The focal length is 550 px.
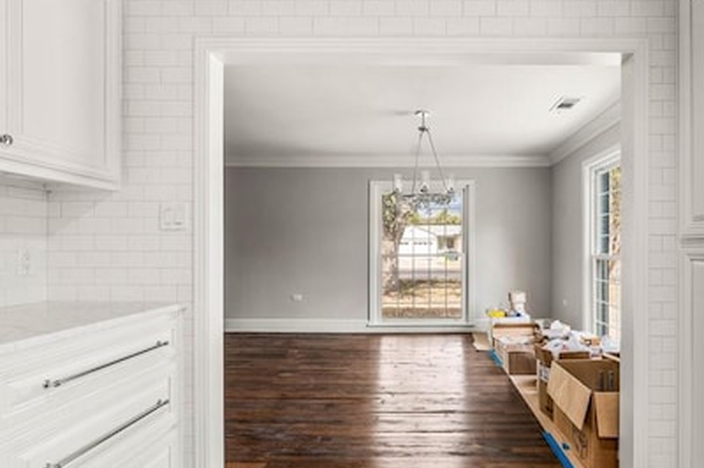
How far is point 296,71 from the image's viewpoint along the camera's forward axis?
14.1ft

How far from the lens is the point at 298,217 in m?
8.11

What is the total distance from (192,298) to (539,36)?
1900mm

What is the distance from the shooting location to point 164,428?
228 cm

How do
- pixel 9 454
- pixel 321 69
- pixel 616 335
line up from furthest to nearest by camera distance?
pixel 616 335 > pixel 321 69 > pixel 9 454

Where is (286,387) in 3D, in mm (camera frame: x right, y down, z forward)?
(-527, 1281, 4621)

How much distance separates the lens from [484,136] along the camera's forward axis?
6.32 m

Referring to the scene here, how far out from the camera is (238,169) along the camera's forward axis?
325 inches

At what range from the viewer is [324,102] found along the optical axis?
17.0 feet

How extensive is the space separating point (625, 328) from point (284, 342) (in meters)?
5.28

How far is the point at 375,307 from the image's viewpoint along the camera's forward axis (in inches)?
309

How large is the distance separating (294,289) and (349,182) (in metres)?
1.74

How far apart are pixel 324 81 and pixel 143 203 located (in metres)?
2.36

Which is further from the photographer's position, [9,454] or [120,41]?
[120,41]

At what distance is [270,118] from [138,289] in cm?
359

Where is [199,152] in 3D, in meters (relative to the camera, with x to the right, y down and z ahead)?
(-0.64, -0.35, 2.50)

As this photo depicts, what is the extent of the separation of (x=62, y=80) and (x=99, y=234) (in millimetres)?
674

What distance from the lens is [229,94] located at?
16.3ft

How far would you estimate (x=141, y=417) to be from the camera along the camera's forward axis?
2.10 metres

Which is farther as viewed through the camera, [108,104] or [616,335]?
[616,335]

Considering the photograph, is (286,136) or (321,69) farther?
(286,136)

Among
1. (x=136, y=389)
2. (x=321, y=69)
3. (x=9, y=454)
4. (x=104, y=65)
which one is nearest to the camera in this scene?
(x=9, y=454)

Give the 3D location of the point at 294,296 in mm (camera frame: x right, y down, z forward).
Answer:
(-788, 911, 8085)
